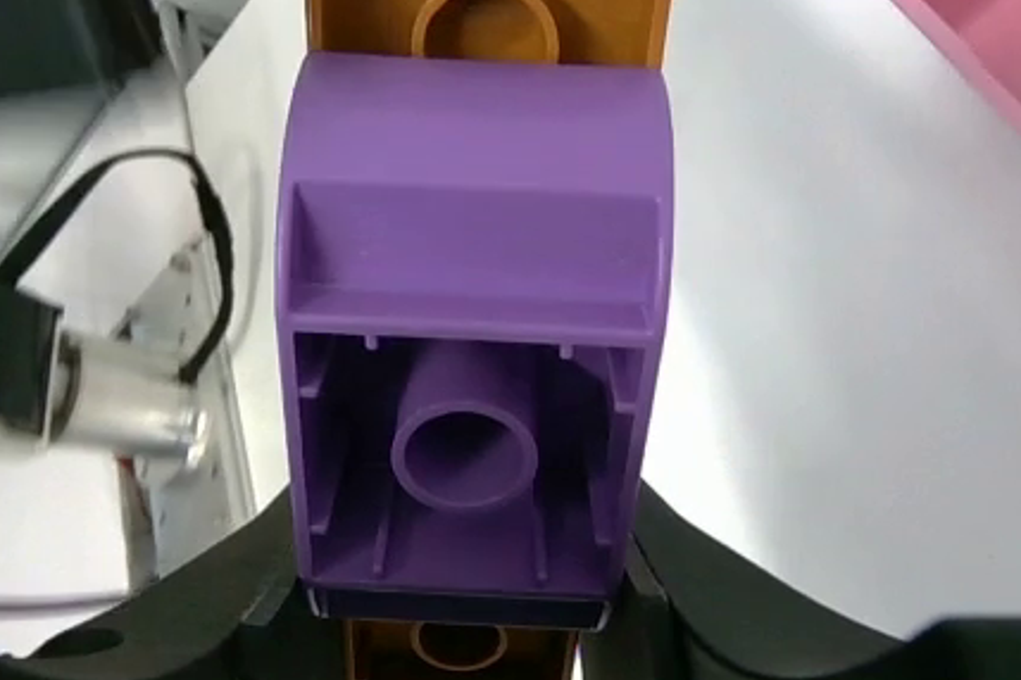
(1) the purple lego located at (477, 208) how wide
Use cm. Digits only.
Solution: 3.3
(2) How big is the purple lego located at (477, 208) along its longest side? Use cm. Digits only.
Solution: 5.3
